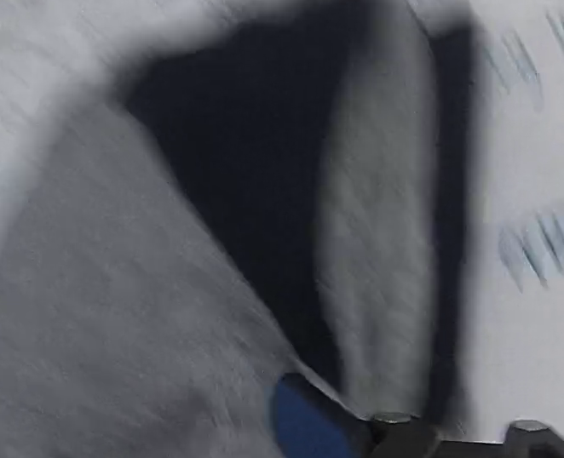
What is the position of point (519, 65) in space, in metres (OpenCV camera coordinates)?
(0.082, -0.053, 0.199)

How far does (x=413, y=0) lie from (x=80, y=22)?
12.25 inches

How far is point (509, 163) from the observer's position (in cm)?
18.2

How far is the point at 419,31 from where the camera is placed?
23.3 centimetres

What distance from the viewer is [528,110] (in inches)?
7.42

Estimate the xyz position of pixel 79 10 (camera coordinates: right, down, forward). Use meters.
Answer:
(-0.159, -0.181, 0.479)

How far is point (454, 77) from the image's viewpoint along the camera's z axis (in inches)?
8.34

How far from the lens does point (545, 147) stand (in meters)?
0.178

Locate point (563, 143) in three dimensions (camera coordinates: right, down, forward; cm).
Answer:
(8.5, -2.5, 17.5)

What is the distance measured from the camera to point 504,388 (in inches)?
5.84

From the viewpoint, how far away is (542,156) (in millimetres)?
177

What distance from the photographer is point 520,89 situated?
0.194 metres

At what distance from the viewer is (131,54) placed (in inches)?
14.56
